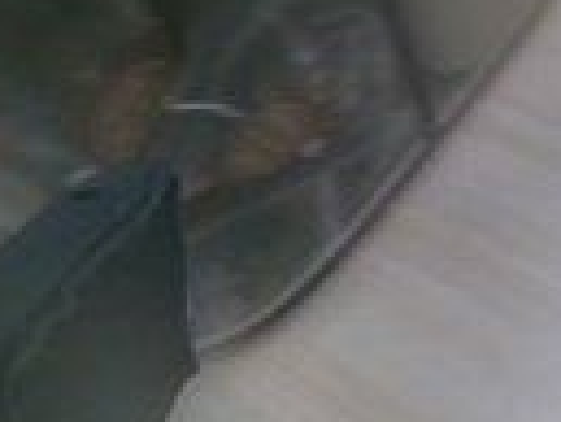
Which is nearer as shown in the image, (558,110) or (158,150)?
(158,150)

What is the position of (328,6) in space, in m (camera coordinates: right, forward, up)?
(0.008, 0.154, 0.033)

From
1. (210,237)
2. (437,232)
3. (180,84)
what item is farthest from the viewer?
(437,232)

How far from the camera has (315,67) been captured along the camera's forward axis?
0.519ft

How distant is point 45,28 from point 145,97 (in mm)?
19

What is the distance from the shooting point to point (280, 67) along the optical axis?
0.153m

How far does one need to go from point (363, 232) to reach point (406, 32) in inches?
1.69

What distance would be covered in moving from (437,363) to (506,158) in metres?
0.046

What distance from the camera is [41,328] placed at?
74mm

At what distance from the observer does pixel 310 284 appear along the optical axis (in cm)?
19.1

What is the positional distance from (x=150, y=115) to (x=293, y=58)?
0.026m

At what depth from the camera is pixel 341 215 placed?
0.183 m

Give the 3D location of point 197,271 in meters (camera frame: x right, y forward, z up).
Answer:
(-0.013, 0.169, -0.010)

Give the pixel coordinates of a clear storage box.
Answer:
(258, 41)

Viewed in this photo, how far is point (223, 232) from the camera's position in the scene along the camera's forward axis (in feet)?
0.545

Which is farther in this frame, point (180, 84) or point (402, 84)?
point (402, 84)

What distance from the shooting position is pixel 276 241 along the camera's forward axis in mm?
175

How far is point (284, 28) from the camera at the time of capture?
0.150 meters
